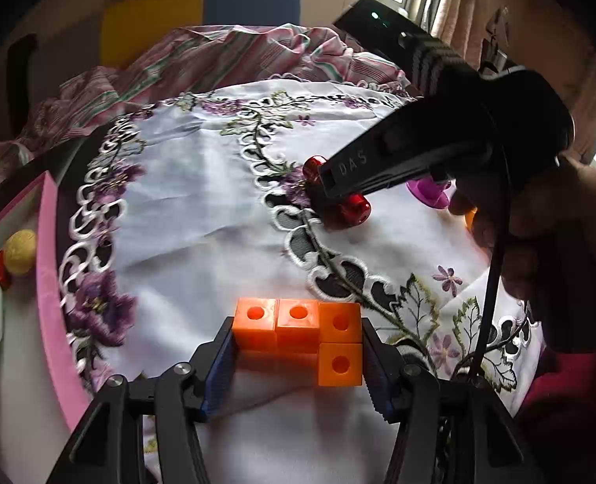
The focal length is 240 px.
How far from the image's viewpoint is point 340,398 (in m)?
0.10

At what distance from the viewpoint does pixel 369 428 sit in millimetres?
95

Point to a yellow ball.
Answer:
(21, 250)

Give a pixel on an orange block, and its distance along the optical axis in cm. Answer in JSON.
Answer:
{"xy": [339, 320], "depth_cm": 10.5}

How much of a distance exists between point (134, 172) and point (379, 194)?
24.4 cm

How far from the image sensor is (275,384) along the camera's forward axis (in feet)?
0.35

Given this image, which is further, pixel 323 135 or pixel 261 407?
pixel 323 135

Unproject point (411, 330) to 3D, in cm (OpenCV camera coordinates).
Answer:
(7.3, 5.5, 13.5)

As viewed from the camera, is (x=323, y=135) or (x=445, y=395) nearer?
(x=445, y=395)

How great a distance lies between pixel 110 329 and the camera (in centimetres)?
10.4

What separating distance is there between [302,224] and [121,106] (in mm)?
547

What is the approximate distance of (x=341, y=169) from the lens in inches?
4.39

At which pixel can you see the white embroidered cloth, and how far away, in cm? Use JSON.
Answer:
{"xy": [204, 218], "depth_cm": 17.0}

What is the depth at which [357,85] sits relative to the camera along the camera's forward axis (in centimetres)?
44.8

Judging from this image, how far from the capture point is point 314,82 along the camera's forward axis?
414mm

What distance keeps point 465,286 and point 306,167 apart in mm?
172

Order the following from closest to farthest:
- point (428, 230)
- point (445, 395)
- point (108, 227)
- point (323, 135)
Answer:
point (445, 395) → point (108, 227) → point (428, 230) → point (323, 135)

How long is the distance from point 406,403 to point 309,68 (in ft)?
1.90

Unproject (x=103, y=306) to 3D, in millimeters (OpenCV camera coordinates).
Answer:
(-122, 38, 111)

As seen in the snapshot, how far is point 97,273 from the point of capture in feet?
0.41
